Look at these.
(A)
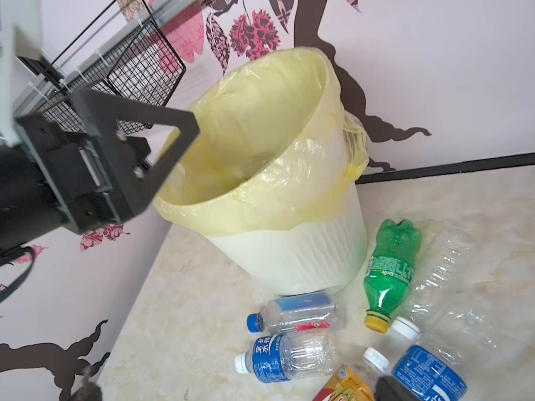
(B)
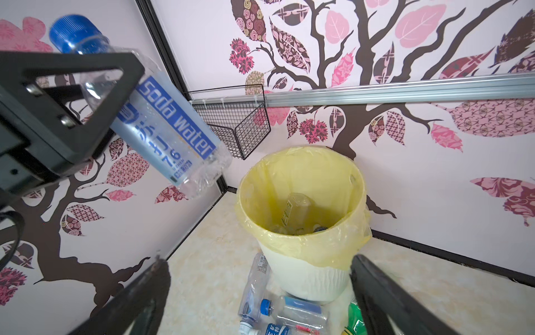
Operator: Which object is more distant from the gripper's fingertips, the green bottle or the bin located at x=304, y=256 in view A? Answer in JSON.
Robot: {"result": "green bottle"}
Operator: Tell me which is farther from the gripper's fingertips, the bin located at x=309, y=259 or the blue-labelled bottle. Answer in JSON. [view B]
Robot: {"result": "bin"}
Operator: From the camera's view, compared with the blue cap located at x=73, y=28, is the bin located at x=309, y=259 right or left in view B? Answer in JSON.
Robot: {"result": "right"}
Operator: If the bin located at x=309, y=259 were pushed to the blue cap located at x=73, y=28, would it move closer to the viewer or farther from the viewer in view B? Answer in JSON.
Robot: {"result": "closer"}
